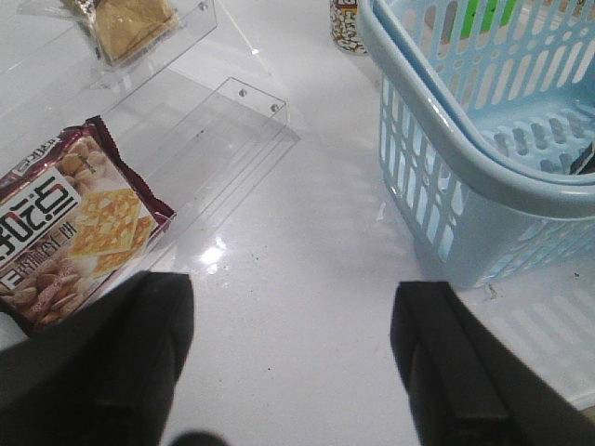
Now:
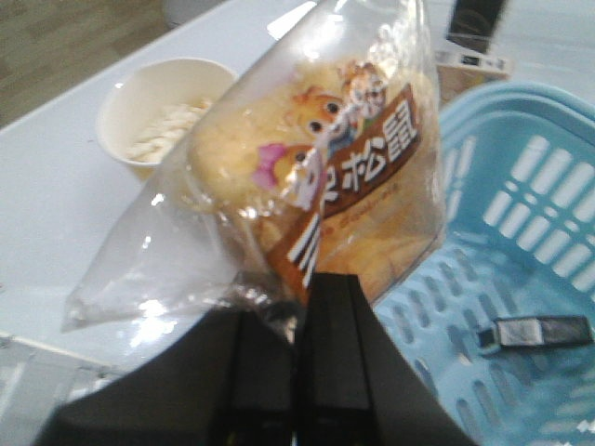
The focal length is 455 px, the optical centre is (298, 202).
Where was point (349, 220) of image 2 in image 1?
out of view
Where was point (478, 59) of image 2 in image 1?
out of view
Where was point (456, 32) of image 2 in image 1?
out of view
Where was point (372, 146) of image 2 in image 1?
out of view
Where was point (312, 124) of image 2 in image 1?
out of view
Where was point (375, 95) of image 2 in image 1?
out of view
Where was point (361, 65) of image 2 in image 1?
out of view
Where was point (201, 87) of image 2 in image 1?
out of view
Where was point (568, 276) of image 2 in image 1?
out of view
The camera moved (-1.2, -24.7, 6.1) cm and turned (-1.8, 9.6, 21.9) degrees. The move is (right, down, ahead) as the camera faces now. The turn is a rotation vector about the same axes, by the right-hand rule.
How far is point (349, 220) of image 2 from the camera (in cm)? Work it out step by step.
Match in image 1: out of view, so can't triangulate
Depth by eye ≈ 12.6 cm
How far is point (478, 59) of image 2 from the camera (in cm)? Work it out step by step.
Match in image 1: out of view, so can't triangulate
Depth by eye ≈ 49.2 cm
